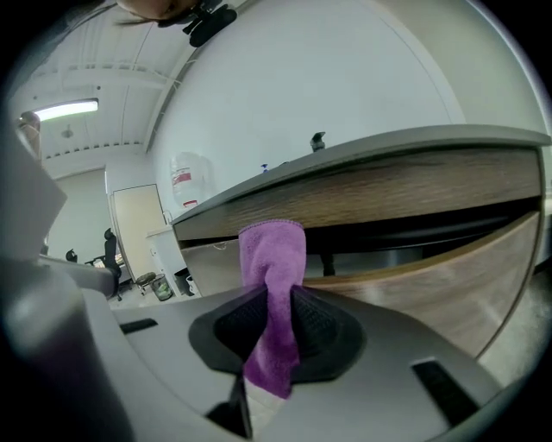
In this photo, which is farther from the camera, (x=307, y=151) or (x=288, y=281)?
(x=307, y=151)

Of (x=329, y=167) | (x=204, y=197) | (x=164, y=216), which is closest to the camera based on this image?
(x=329, y=167)

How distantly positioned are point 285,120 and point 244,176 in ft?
1.311

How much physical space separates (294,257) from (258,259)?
0.099ft

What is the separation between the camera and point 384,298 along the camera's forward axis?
0.085 metres

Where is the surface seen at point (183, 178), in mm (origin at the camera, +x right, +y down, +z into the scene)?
(-740, -335, 860)

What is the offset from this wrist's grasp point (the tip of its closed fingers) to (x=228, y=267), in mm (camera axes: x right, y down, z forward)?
(-90, 38, 134)

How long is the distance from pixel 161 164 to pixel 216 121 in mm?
1814

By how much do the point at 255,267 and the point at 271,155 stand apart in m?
0.667

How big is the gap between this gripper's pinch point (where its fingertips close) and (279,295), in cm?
1.6

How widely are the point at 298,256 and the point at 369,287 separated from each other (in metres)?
0.067

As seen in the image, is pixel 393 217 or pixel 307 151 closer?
pixel 393 217

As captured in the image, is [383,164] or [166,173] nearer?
[383,164]

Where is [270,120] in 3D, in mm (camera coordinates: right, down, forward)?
(-41, -539, 595)

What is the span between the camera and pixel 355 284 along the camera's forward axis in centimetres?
9.4

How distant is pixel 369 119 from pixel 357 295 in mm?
633

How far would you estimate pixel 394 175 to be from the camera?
0.084 meters

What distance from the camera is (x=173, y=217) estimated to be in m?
1.753

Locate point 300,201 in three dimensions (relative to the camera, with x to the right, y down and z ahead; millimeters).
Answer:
(23, -20, 134)

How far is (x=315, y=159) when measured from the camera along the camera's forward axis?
0.351 ft

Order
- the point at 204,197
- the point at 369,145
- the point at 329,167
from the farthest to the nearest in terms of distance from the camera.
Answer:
1. the point at 204,197
2. the point at 329,167
3. the point at 369,145

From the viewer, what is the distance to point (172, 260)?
1255 mm

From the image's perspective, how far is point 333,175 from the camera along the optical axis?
0.111 meters

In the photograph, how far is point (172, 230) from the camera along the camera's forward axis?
4.182ft

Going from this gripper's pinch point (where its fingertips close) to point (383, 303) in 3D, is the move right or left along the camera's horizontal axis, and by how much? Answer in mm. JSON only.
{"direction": "right", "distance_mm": 100}

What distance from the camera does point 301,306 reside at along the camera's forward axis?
0.081 m

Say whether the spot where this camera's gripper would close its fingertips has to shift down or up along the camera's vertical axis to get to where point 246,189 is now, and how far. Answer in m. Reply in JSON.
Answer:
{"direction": "up", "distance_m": 0.092}
